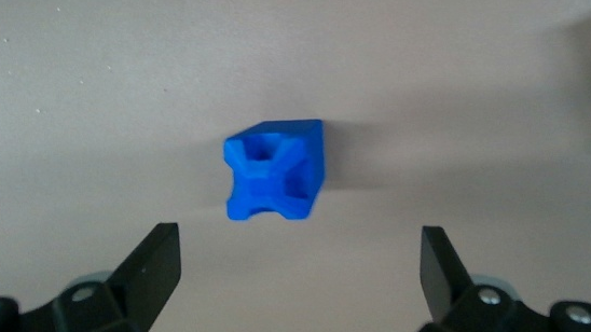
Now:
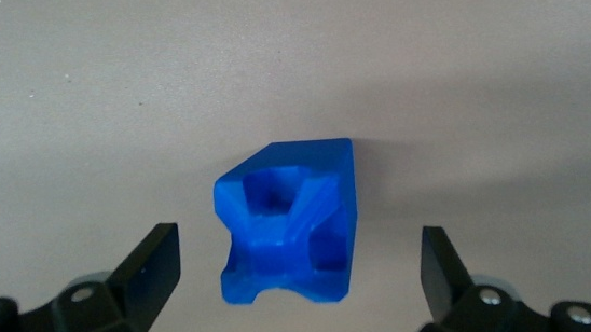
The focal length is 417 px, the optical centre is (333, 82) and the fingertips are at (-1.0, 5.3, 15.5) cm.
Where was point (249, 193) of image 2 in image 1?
[246, 148]
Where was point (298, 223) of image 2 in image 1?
[277, 166]
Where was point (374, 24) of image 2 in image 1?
[341, 36]
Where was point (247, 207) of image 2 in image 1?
[245, 155]
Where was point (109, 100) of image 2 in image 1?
[141, 87]
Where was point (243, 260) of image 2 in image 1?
[241, 189]
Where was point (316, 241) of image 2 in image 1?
[290, 184]
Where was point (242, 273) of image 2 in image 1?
[240, 198]
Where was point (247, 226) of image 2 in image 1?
[244, 167]
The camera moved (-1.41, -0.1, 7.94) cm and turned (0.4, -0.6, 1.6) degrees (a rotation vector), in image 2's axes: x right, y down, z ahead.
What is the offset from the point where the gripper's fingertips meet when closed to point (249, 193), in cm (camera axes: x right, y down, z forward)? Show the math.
In image 1: (246, 148)
Lens distortion: small
With the camera's turn undone = (246, 148) rotated by (-0.4, 0.6, -1.6) degrees = (252, 153)
Disparity in y = 153 - 193 = -40 px
Pixels from centre = 153 - 82 = 71 px
Depth = (focal length × move down - pixels from centre × move ahead) / disparity = (417 × (-0.1) - 71 × 7.94) / (-40) = (-41.7 - 563.74) / (-40) = -605.44 / (-40) = 15.1 cm
Right of the camera = (x - centre x) × depth / focal length = (249 - 333) × 15.1 / 417 = -3.0 cm
Down from the camera = (y - centre y) × depth / focal length = (193 - 82) × 15.1 / 417 = 4.0 cm
From the fingertips = (right, down, depth) - fingertips = (-3.0, 4.0, 15.1) - (-1.0, 5.3, 15.5) = (-2.0, -1.3, -0.4) cm
Between the fingers? maybe
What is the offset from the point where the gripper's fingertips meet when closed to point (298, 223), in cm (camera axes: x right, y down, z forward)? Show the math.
In image 1: (277, 166)
Lens distortion: small
With the camera's turn undone = (277, 166) rotated by (-0.4, 0.6, -1.6) degrees = (284, 170)
Disparity in y = 170 - 223 = -53 px
Pixels from centre = 170 - 82 = 88 px
Depth = (focal length × move down - pixels from centre × move ahead) / disparity = (417 × (-0.1) - 88 × 7.94) / (-53) = (-41.7 - 698.72) / (-53) = -740.42 / (-53) = 14.0 cm
Right of the camera = (x - centre x) × depth / focal length = (298 - 333) × 14.0 / 417 = -1.2 cm
Down from the camera = (y - centre y) × depth / focal length = (223 - 82) × 14.0 / 417 = 4.7 cm
From the fingertips = (right, down, depth) - fingertips = (-1.2, 4.7, 14.0) - (-1.0, 5.3, 15.5) = (-0.2, -0.6, -1.5) cm
Between the fingers? yes
